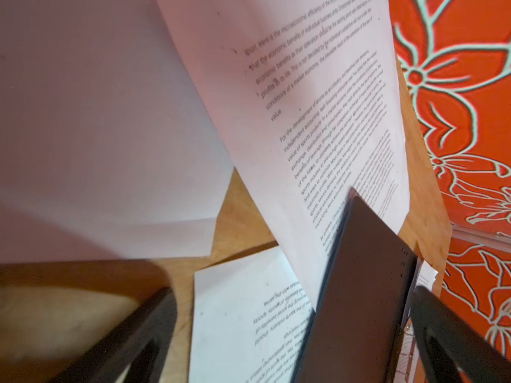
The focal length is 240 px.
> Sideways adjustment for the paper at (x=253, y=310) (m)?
0.020 metres to the left.
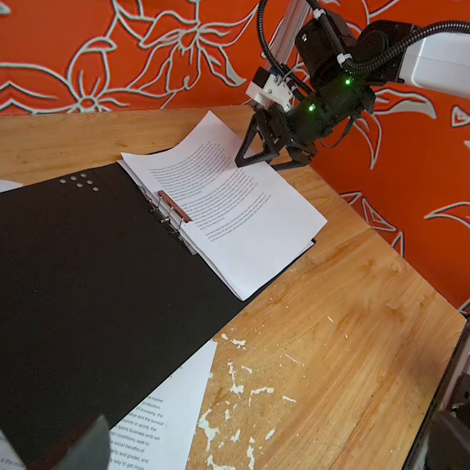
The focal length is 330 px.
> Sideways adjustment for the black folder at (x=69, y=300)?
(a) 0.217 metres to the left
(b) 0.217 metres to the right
(a)
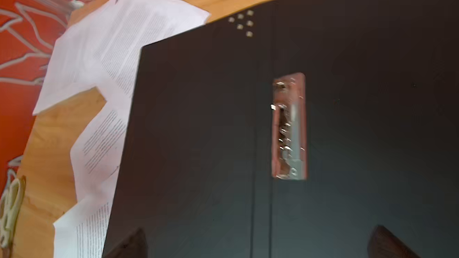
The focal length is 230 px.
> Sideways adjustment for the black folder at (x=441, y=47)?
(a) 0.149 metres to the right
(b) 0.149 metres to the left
(a)
